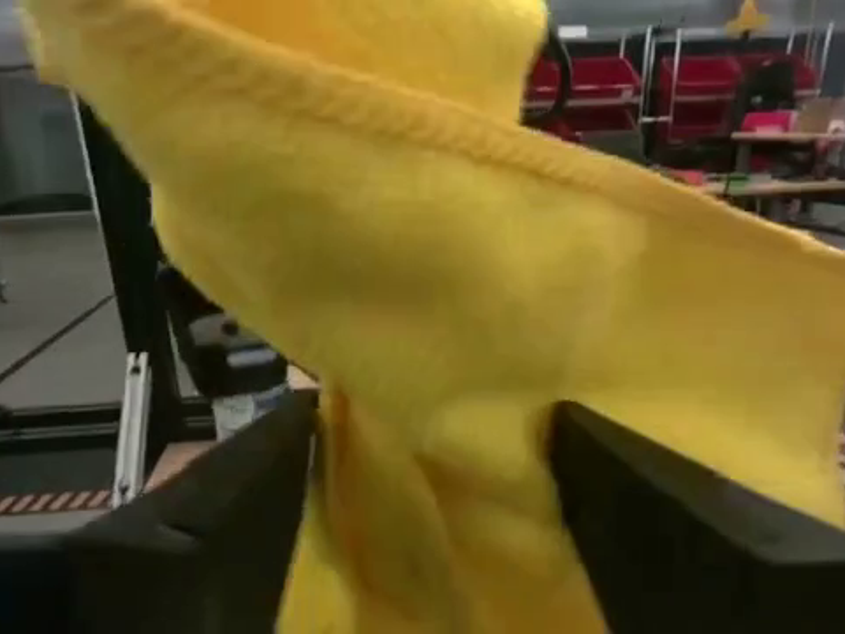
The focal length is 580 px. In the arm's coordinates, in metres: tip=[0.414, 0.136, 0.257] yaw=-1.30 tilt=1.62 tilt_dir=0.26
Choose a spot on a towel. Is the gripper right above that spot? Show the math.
Towel: pixel (449, 265)
Where the gripper would land: (436, 418)
Offset right in the picture ≈ 0.004 m
Offset up in the picture ≈ -0.009 m, ignoring height (the point only appears above the landing spot because of the viewpoint)
Picture right, in the arm's axes = (cos(yaw), sin(yaw)) = (cos(-1.30), sin(-1.30)) = (0.267, -0.964)
Picture up, in the arm's axes = (-sin(yaw), cos(yaw)) = (0.964, 0.267)
Move = offset right × picture right + offset up × picture up = 0.004 × (0.267, -0.964) + (-0.009) × (0.964, 0.267) = (-0.008, -0.006) m
Target = tip + move = (0.414, 0.136) + (-0.008, -0.006) = (0.406, 0.130) m
Distance to move = √((-0.008)² + (-0.006)²) = 0.010 m
Lined up (within 0.02 m)? 0.010 < 0.02, so yes
